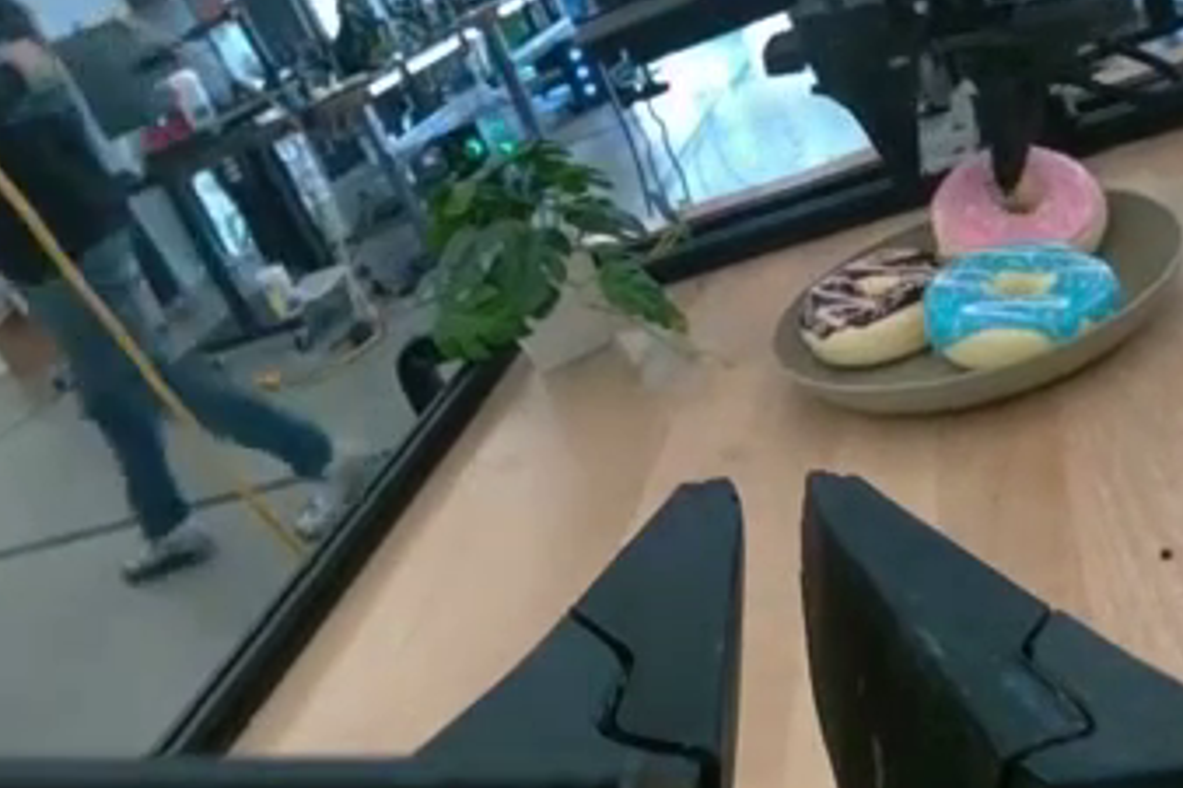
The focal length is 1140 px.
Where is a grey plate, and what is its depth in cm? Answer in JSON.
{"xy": [911, 386], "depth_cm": 47.8}
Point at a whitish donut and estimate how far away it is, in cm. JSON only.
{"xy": [866, 299], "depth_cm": 55.5}
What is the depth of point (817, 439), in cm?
51.4
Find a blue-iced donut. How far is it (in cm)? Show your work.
Location: (1020, 295)
Edges: (930, 319), (1116, 288)
Apparent size = √((1116 − 930)² + (319 − 288)²) = 189 px
Actual size ≈ 7.9 cm
Depth = focal length × actual size ÷ apparent size = 1140 × 7.9 ÷ 189 = 47.7 cm
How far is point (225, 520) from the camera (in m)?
2.957
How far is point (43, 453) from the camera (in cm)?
414.4
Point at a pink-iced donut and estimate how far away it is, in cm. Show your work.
Location: (1069, 211)
Edges: (931, 206), (1103, 197)
Apparent size = √((1103 − 931)² + (206 − 197)²) = 172 px
Actual size ≈ 8.1 cm
Depth = focal length × actual size ÷ apparent size = 1140 × 8.1 ÷ 172 = 53.7 cm
